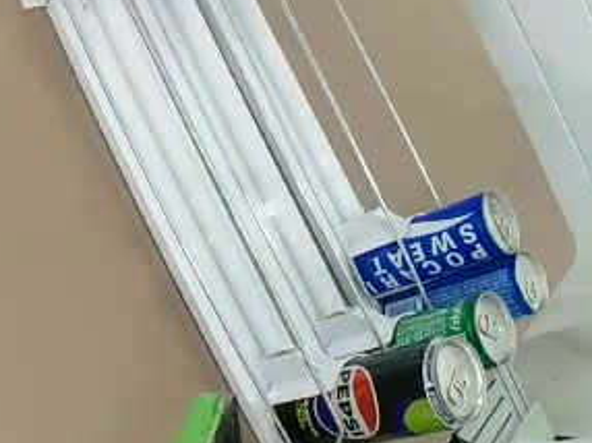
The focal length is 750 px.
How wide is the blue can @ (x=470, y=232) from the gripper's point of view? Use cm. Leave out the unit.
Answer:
5.6
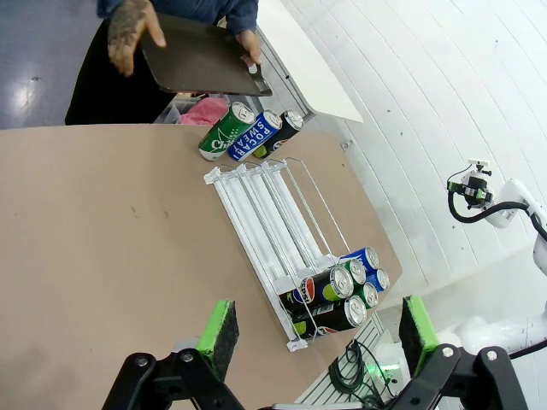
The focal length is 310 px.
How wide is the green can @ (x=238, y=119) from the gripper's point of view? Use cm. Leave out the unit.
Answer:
4.5
